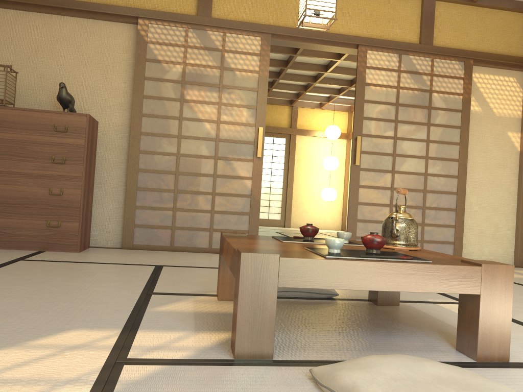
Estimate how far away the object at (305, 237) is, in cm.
243.1
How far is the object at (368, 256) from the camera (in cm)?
175.9
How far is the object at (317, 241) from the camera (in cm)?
231.4
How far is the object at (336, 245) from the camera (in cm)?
173.8
